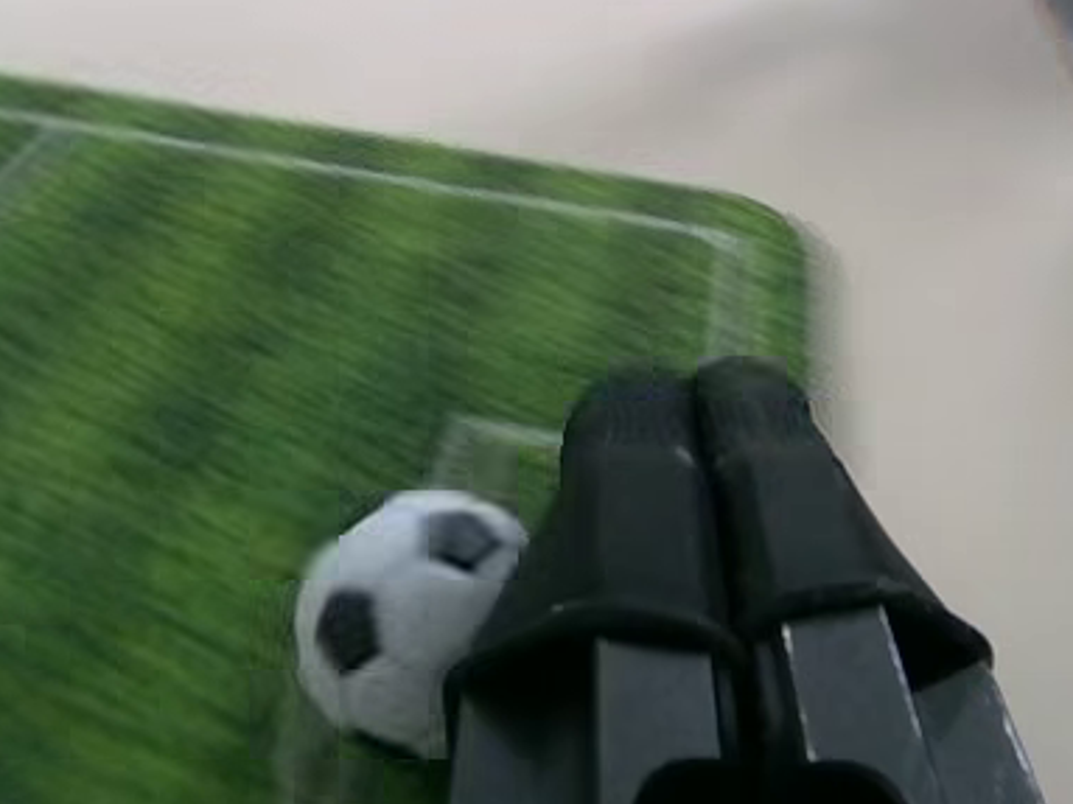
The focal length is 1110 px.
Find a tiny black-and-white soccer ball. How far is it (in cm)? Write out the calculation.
Pixel: (404, 606)
Edges: (348, 729), (440, 492)
Span in the image = sqrt((440 - 348)^2 + (729 - 492)^2) = 254 px
True span ≈ 2.3 cm
Depth = focal length * true span / span in the image = 1110 * 2.3 / 254 = 10.1 cm
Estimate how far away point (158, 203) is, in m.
0.166
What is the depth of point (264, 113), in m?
0.190
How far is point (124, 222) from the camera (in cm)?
16.2
